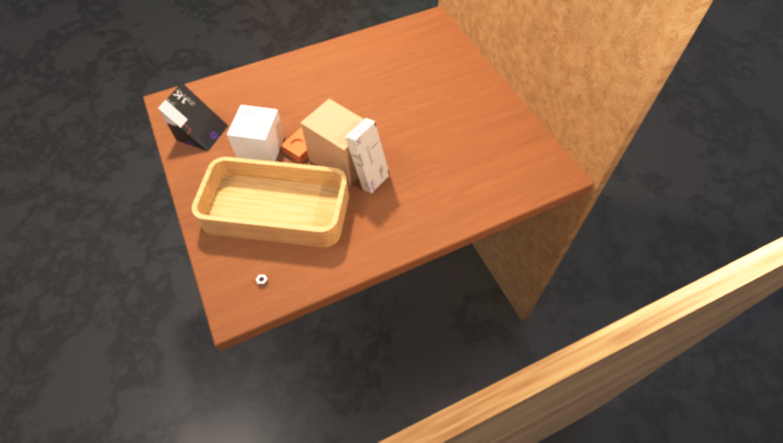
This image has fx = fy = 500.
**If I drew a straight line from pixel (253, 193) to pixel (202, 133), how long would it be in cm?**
18 cm

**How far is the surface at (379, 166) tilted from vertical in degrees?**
14 deg

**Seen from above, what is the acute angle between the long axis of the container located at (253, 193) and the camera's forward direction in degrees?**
81 deg

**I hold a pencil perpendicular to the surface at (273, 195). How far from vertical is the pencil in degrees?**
0 deg

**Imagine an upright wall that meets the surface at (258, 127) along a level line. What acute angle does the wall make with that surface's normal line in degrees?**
0 deg

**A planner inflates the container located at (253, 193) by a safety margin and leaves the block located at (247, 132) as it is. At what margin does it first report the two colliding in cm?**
3 cm

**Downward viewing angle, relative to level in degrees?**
58 deg

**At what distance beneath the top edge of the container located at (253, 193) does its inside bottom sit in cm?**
5 cm

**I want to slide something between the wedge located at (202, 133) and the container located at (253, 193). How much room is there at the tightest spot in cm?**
8 cm

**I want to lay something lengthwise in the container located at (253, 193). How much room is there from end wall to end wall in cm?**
24 cm

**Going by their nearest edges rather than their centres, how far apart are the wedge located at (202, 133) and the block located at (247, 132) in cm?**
5 cm

